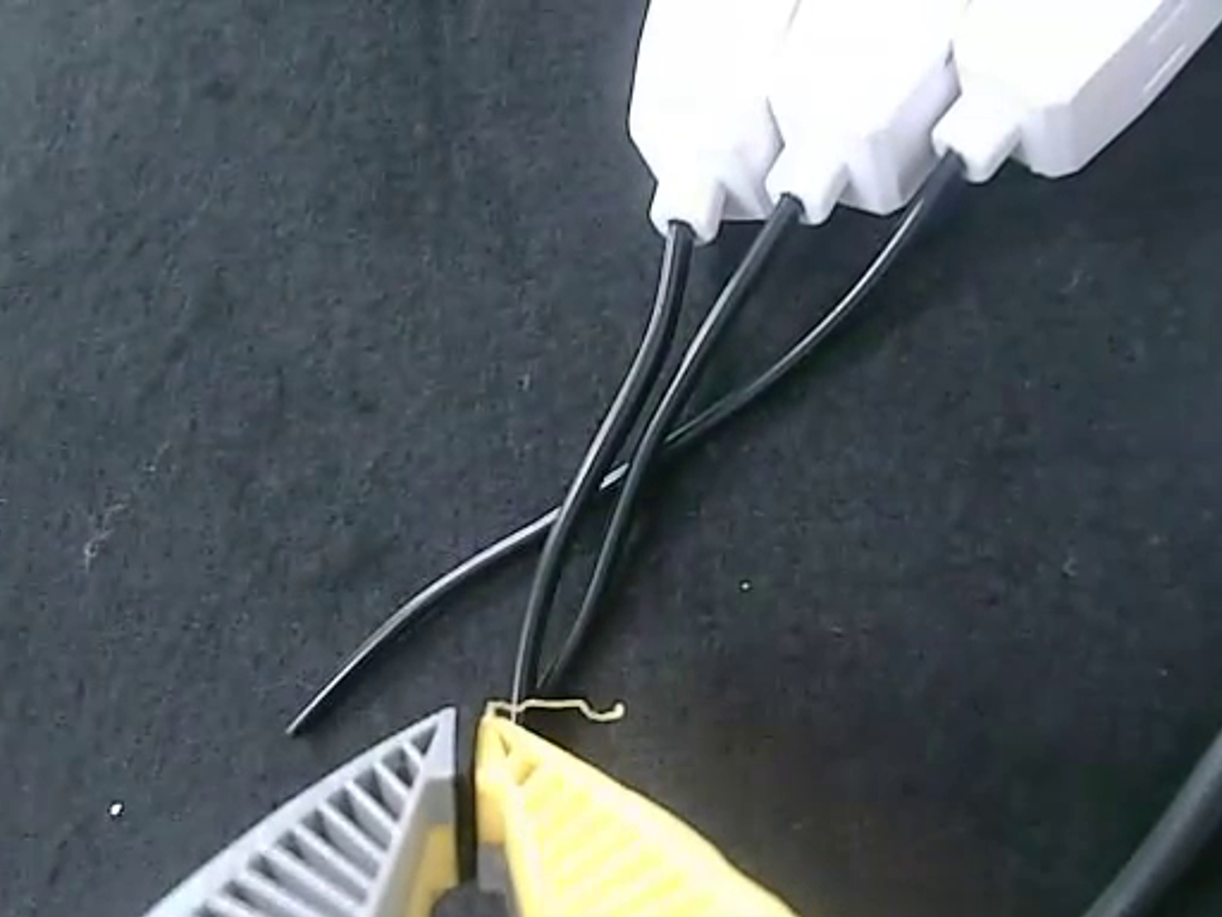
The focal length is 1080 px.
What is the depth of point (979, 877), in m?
0.14
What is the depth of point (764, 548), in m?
0.16
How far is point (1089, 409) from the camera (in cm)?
15.1
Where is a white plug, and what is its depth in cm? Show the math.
Pixel: (865, 82)
Opposite edges: (773, 109), (940, 113)
Span in pixels = √((940 - 773)² + (113 - 109)²) = 167 px
Real span ≈ 2.3 cm
Depth = focal length × real span / span in pixels = 1080 × 2.3 / 167 = 14.9 cm
